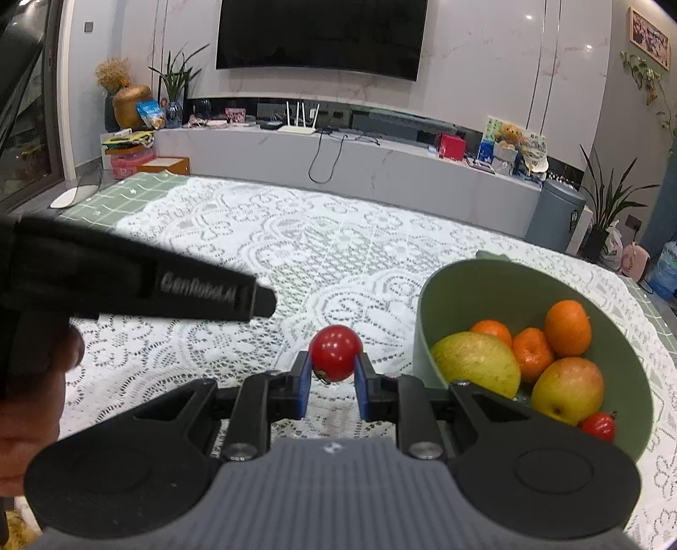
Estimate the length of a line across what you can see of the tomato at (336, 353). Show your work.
Actual span ≈ 2.6 cm
Edges: (330, 326), (343, 379)
Span in the image = √((343 − 330)² + (379 − 326)²) = 55 px
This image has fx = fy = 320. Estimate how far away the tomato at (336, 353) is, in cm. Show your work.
Distance = focal length × actual span / span in the image = 320 × 2.6 / 55 = 15.1 cm
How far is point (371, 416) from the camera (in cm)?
9.8
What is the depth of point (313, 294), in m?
0.315
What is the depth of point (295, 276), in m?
0.338
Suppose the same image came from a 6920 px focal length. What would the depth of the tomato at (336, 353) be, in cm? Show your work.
Distance = focal length × actual span / span in the image = 6920 × 2.6 / 55 = 327.1 cm
